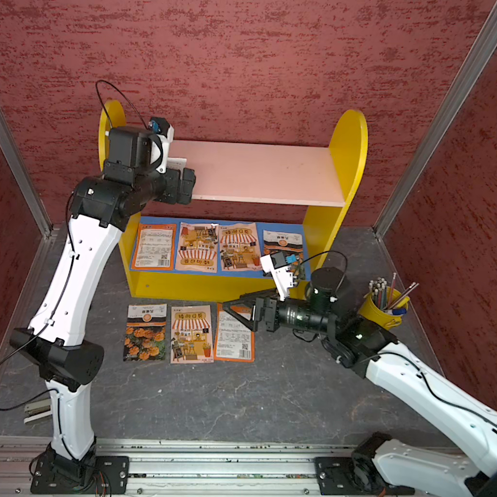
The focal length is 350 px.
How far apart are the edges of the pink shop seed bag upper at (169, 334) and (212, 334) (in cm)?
11.8
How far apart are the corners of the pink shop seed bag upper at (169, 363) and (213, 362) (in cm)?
11.5
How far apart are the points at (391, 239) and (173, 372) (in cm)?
88.5
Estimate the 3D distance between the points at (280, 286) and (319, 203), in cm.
21.1
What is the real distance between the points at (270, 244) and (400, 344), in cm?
50.1
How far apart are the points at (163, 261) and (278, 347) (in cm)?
39.3
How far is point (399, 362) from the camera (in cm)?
51.2
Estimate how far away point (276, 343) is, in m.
0.962
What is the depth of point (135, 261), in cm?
95.0
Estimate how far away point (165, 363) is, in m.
0.920
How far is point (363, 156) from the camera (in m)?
0.658
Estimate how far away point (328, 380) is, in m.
0.897
